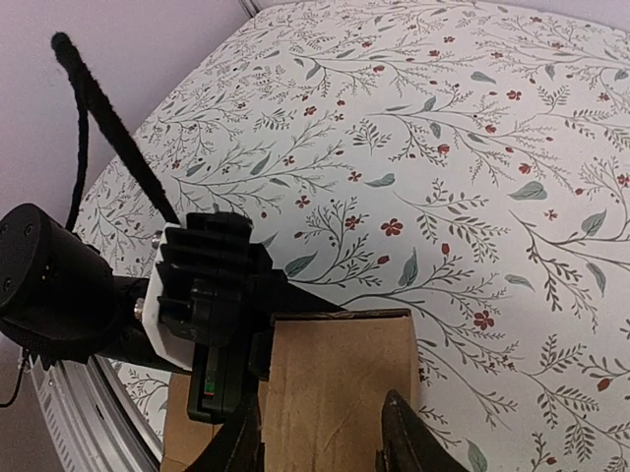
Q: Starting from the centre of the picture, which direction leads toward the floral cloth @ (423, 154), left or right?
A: Right
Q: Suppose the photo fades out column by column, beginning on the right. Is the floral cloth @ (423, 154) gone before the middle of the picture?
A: Yes
